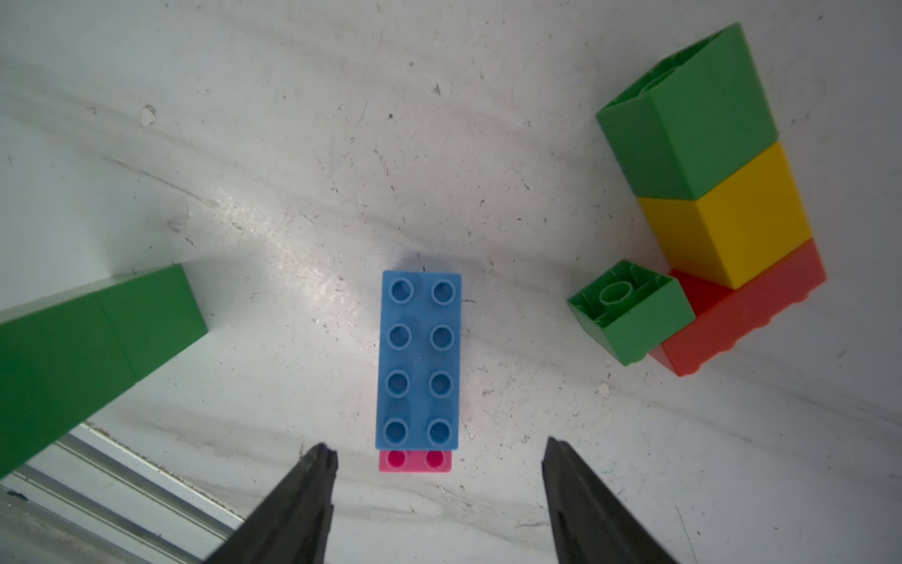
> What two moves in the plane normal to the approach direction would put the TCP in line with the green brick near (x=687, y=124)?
80 millimetres right; 85 millimetres up
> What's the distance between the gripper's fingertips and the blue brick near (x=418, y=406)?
26 millimetres
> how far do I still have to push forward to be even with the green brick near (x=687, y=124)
52 millimetres
